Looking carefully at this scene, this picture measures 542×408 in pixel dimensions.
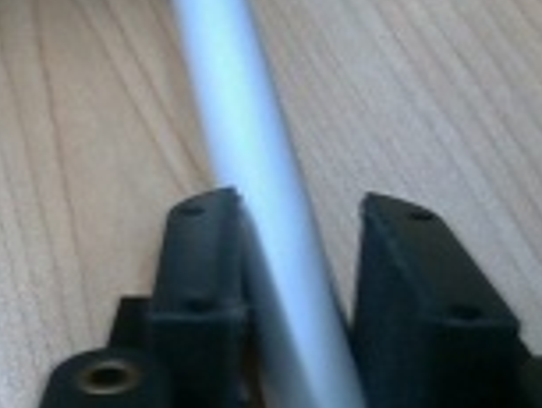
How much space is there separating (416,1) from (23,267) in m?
0.084

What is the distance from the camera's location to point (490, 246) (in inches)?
4.76

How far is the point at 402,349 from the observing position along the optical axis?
0.078 metres

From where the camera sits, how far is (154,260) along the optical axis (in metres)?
0.115

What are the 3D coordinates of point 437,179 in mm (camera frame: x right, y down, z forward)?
(26, -4, 126)

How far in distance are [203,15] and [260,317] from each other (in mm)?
53

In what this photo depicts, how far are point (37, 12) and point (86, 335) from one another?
6.1cm

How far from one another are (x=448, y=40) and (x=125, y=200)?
6.4cm

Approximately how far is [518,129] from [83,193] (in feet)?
0.238

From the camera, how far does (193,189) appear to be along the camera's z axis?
0.384 ft

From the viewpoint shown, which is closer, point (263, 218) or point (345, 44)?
point (263, 218)

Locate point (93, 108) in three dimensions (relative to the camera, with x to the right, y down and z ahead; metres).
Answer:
(-0.030, -0.016, 0.127)

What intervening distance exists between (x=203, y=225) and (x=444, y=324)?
0.030m

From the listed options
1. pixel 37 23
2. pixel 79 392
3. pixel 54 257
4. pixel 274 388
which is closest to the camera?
pixel 79 392

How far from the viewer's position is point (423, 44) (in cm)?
13.9

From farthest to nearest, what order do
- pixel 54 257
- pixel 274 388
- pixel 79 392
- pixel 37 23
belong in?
pixel 37 23 → pixel 54 257 → pixel 274 388 → pixel 79 392

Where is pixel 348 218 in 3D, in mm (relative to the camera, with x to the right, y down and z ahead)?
(11, 2, 113)

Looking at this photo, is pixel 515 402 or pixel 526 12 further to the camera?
pixel 526 12

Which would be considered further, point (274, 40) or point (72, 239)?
point (274, 40)

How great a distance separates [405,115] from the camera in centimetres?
13.1

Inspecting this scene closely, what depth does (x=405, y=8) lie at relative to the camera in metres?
0.142

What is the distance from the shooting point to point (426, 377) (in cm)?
7.2

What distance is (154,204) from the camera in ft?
0.392
